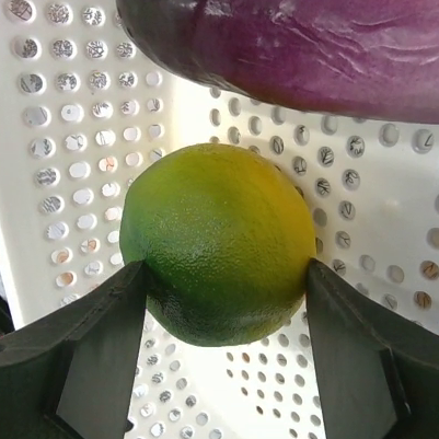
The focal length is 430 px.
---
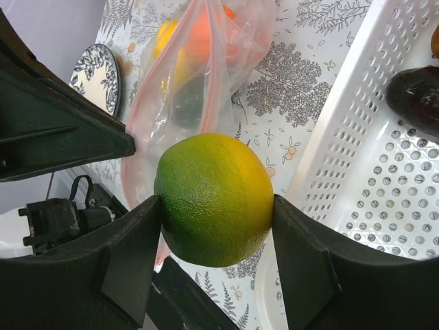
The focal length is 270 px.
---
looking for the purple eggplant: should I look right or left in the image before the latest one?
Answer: right
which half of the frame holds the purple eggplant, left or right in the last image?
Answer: right
